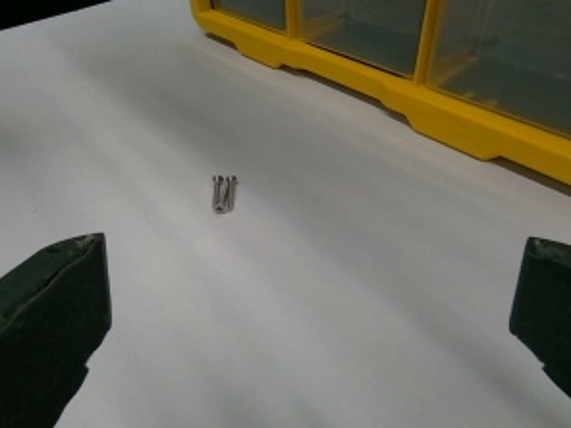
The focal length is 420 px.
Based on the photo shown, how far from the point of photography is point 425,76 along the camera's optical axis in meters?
0.267

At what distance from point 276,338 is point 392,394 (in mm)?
50

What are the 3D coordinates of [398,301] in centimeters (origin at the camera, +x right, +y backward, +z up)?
(4.9, -18.6, -3.9)

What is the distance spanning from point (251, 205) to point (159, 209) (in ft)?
0.177

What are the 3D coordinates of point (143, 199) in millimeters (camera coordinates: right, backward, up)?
(-85, -248, 9)

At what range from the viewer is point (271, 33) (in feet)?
1.168

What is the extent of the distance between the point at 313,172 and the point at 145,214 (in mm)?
102

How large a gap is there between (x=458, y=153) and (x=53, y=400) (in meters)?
0.249

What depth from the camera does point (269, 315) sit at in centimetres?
18.5

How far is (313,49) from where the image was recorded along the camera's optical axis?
327mm

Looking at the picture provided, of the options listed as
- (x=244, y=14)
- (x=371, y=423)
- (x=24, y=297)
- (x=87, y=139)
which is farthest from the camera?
(x=244, y=14)

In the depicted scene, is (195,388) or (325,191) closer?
(195,388)

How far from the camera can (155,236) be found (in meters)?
0.225

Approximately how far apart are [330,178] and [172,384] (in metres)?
0.143

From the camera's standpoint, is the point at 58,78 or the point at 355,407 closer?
the point at 355,407

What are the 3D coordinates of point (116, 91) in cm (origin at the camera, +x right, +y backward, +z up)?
(-14.4, -35.1, 10.4)

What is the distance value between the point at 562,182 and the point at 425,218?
0.270ft

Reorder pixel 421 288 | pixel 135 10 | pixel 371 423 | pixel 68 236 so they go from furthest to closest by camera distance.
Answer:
1. pixel 135 10
2. pixel 68 236
3. pixel 421 288
4. pixel 371 423

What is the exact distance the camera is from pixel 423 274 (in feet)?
0.640

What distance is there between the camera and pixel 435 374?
0.161m

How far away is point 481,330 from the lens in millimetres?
173

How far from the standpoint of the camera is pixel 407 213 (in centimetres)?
22.5
